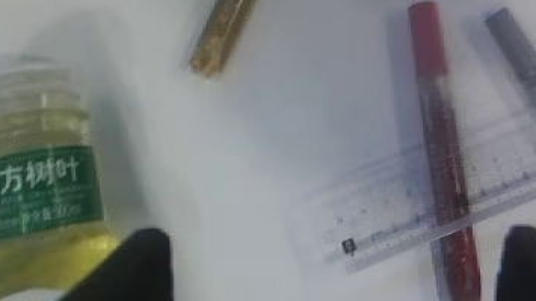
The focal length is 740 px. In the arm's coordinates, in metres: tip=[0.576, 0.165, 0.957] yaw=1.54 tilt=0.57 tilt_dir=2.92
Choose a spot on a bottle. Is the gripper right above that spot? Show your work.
Bottle: pixel (44, 232)
Spot straight below the gripper: (272, 246)
Gap right in the picture ~ -0.079 m
Gap up in the picture ~ 0.006 m
Picture right, in the arm's axes = (cos(yaw), sin(yaw)) = (cos(1.54), sin(1.54)) = (0.031, 1.000)
Picture up, in the arm's axes = (-sin(yaw), cos(yaw)) = (-1.000, 0.031)
Move = gap right * picture right + gap up * picture up = -0.079 * (0.031, 1.000) + 0.006 * (-1.000, 0.031) = (-0.008, -0.079) m
Target = tip + move = (0.576, 0.165) + (-0.008, -0.079) = (0.568, 0.086) m
Length of the move = sqrt((-0.008)**2 + (-0.079)**2) = 0.079 m
Lined up (within 0.02 m)? 0.079 >= 0.02, so no
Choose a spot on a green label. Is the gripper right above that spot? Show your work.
Green label: pixel (30, 191)
Spot straight below the gripper: (272, 246)
Gap right in the picture ~ -0.084 m
Gap up in the picture ~ 0.019 m
Picture right, in the arm's axes = (cos(yaw), sin(yaw)) = (cos(1.54), sin(1.54)) = (0.031, 1.000)
Picture up, in the arm's axes = (-sin(yaw), cos(yaw)) = (-1.000, 0.031)
Move = gap right * picture right + gap up * picture up = -0.084 * (0.031, 1.000) + 0.019 * (-1.000, 0.031) = (-0.022, -0.083) m
Target = tip + move = (0.576, 0.165) + (-0.022, -0.083) = (0.554, 0.082) m
Length of the move = sqrt((-0.022)**2 + (-0.083)**2) = 0.086 m
Lined up (within 0.02 m)? 0.086 >= 0.02, so no
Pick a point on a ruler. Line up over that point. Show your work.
Ruler: pixel (373, 214)
Spot straight below the gripper: (272, 246)
Gap right in the picture ~ 0.042 m
Gap up in the picture ~ 0.013 m
Picture right, in the arm's axes = (cos(yaw), sin(yaw)) = (cos(1.54), sin(1.54)) = (0.031, 1.000)
Picture up, in the arm's axes = (-sin(yaw), cos(yaw)) = (-1.000, 0.031)
Move = gap right * picture right + gap up * picture up = 0.042 * (0.031, 1.000) + 0.013 * (-1.000, 0.031) = (-0.012, 0.042) m
Target = tip + move = (0.576, 0.165) + (-0.012, 0.042) = (0.564, 0.207) m
Length of the move = sqrt((-0.012)**2 + 0.042**2) = 0.044 m
Lined up already (within 0.02 m)? 0.044 >= 0.02, so no
